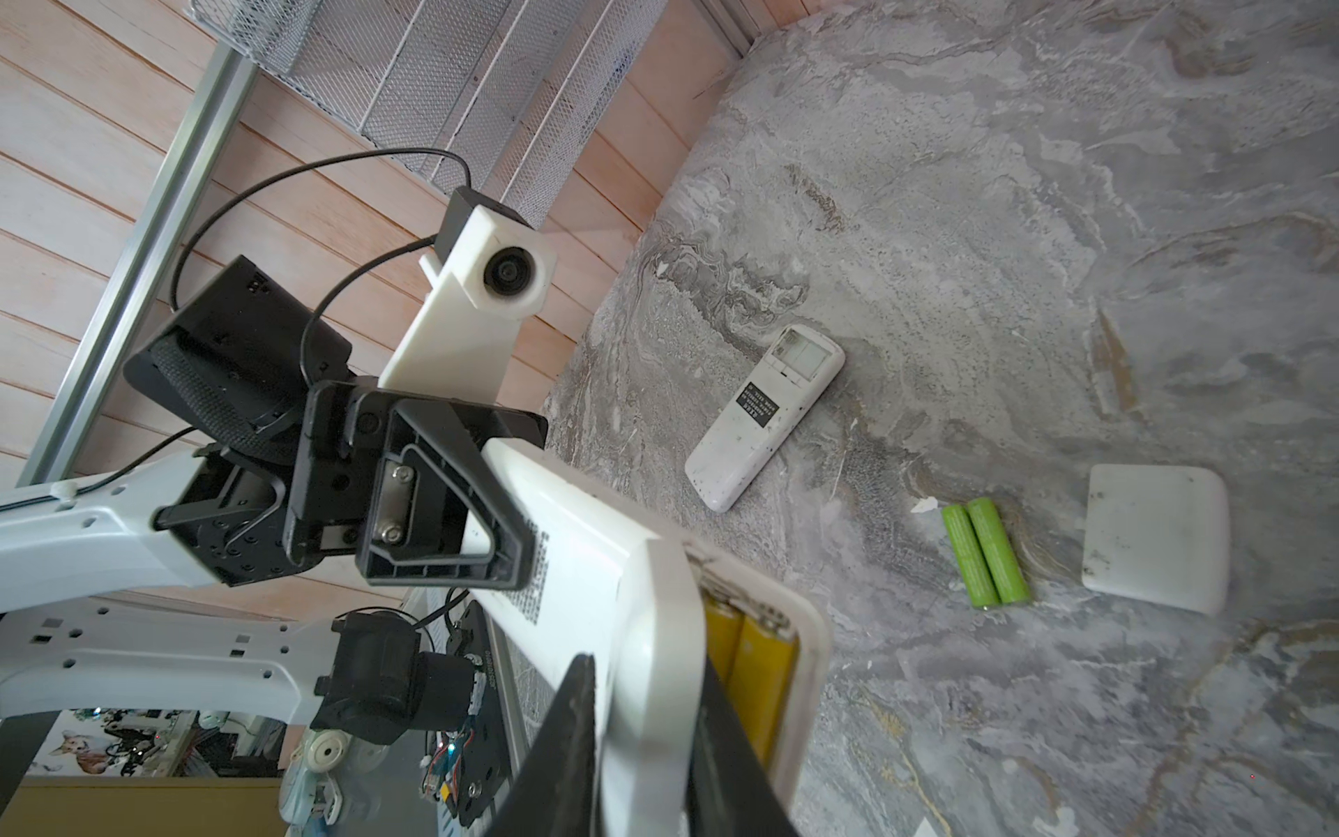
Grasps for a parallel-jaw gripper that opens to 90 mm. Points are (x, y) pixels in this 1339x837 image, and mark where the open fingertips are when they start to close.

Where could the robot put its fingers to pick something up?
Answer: [[937, 566], [1046, 541]]

